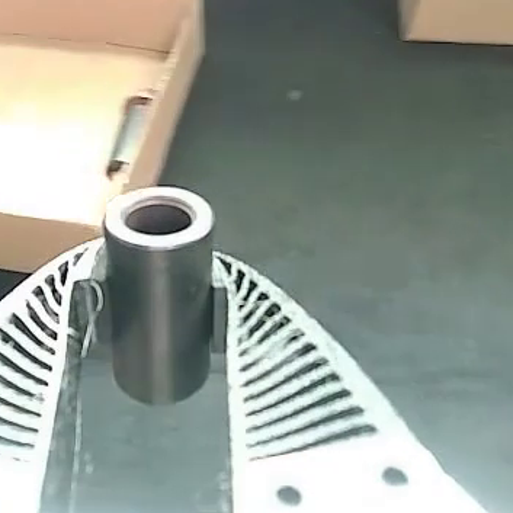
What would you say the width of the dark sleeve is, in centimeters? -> Roughly 1.9 cm.
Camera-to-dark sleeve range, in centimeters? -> Estimated at 11.4 cm.
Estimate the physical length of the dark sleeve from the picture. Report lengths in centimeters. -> Estimated 4.1 cm.
